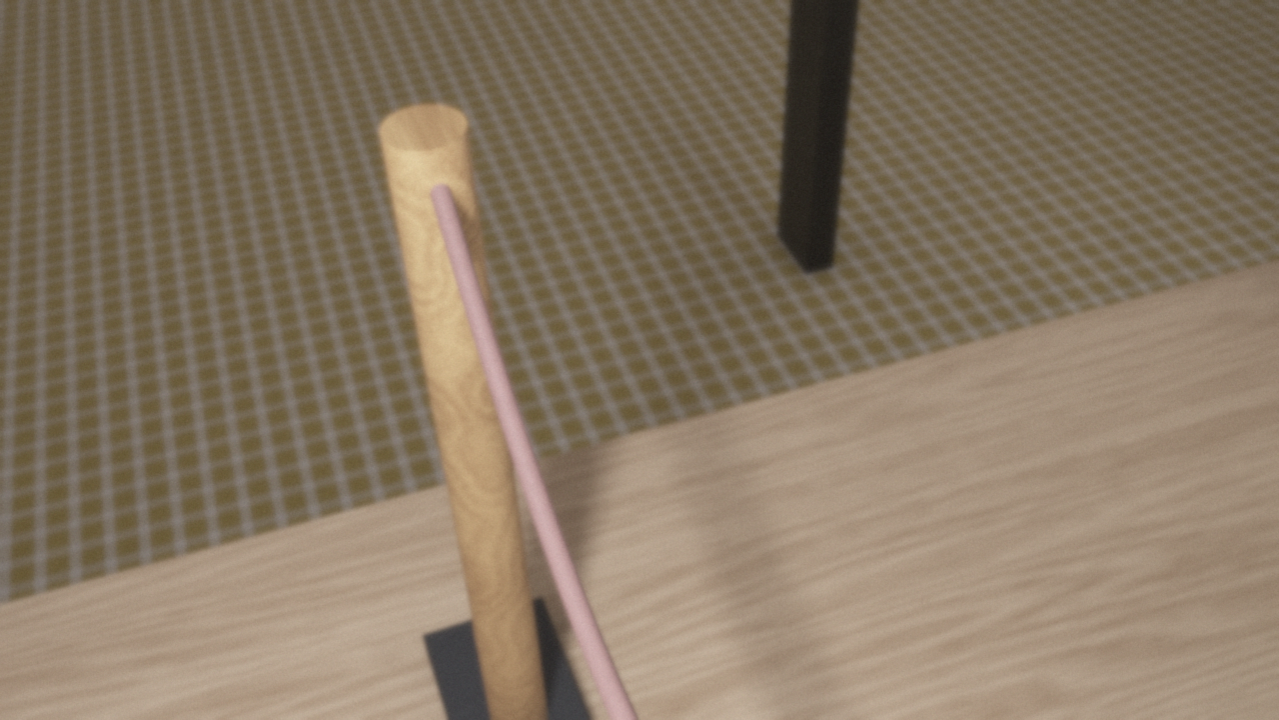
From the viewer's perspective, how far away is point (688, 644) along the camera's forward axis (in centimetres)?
54.2

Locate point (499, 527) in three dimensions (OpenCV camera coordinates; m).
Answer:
(-0.045, 0.054, 0.408)

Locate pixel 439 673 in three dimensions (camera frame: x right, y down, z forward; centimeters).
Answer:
(-8.2, 12.8, 51.7)

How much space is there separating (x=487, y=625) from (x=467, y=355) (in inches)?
5.02

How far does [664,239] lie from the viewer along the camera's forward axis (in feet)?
6.478

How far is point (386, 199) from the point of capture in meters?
2.075

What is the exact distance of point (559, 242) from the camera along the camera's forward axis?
1976 mm

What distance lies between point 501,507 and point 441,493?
0.702ft

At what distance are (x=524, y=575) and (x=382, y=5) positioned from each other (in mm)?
2354

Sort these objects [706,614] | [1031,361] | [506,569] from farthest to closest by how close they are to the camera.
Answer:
[1031,361] > [706,614] > [506,569]

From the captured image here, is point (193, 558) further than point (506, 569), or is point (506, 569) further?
point (193, 558)

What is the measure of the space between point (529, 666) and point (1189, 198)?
6.056 ft

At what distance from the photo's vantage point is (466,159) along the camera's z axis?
321 mm

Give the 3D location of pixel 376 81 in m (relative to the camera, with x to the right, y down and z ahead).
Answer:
(-0.494, -0.522, 2.363)

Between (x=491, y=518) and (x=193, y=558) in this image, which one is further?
(x=193, y=558)

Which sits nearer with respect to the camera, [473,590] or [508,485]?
[508,485]

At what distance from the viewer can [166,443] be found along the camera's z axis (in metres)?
1.669

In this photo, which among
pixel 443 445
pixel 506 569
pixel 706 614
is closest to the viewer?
pixel 443 445

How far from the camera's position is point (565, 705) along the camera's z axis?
50.4cm

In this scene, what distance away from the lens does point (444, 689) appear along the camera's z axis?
511mm

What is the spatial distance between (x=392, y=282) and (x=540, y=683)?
1.491 metres

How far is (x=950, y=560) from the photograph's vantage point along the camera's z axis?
57.2cm

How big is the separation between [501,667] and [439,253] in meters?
0.189
